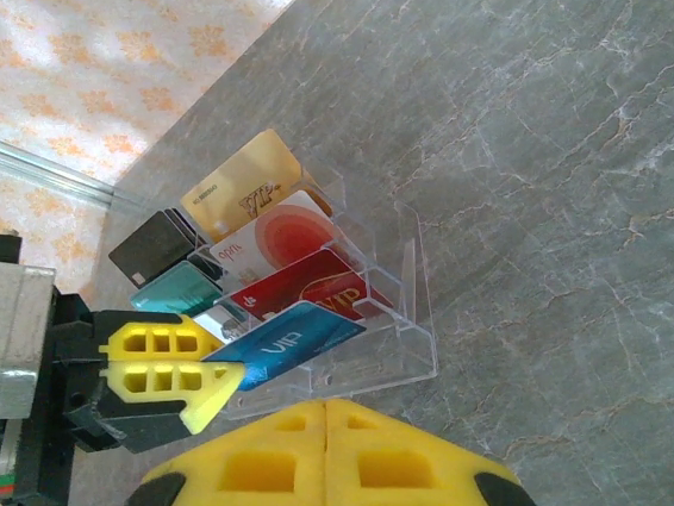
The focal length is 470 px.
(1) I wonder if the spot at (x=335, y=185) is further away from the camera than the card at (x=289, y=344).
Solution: yes
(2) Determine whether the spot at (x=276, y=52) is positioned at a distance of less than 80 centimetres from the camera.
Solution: yes
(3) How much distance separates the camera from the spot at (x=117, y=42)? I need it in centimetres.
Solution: roughly 58.9 centimetres
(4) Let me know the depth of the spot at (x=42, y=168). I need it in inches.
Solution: roughly 31.5 inches
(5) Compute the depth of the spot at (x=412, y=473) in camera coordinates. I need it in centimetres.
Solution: roughly 7.2 centimetres
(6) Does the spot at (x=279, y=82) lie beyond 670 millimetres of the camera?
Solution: no
